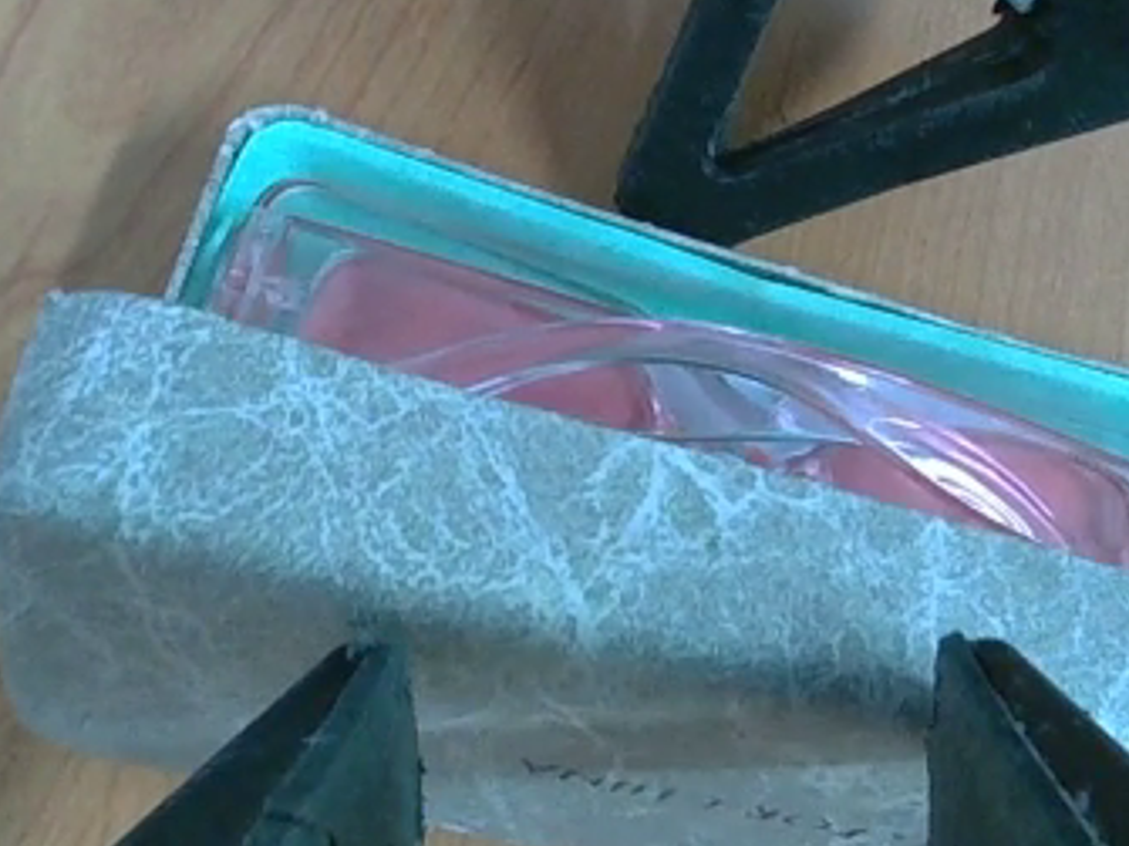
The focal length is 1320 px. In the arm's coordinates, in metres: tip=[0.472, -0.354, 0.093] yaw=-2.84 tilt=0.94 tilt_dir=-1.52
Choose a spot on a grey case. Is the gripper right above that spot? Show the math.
Grey case: at (699, 655)
Going straight down, the gripper lands at: (670, 726)
Gap right in the picture ≈ 0.000 m
Gap up in the picture ≈ 0.004 m
Picture right, in the arm's axes = (cos(yaw), sin(yaw)) = (cos(-2.84), sin(-2.84)) = (-0.955, -0.297)
Picture up, in the arm's axes = (-sin(yaw), cos(yaw)) = (0.297, -0.955)
Move = gap right × picture right + gap up × picture up = 0.000 × (-0.955, -0.297) + 0.004 × (0.297, -0.955) = (0.001, -0.004) m
Goal = tip + move = (0.472, -0.354) + (0.001, -0.004) = (0.473, -0.358) m
Length of the move = √(0.001² + (-0.004)²) = 0.004 m
Lined up (within 0.02 m)? 0.004 < 0.02, so yes
